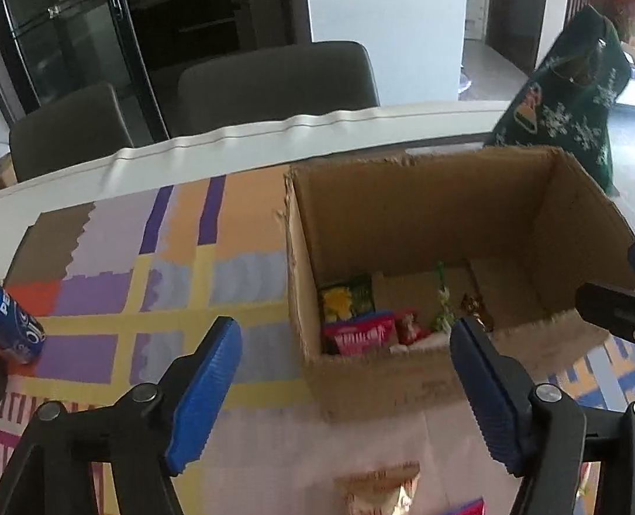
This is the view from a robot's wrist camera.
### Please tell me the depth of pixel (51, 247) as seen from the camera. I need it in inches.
18.0 inches or so.

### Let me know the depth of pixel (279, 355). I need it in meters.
0.321 meters.

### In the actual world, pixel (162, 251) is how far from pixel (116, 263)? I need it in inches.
About 2.8 inches, straight-line.

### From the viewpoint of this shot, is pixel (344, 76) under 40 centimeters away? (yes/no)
No.

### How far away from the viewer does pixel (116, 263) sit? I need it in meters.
Looks like 0.418 meters.

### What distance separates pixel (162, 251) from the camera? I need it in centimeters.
42.1 centimeters.

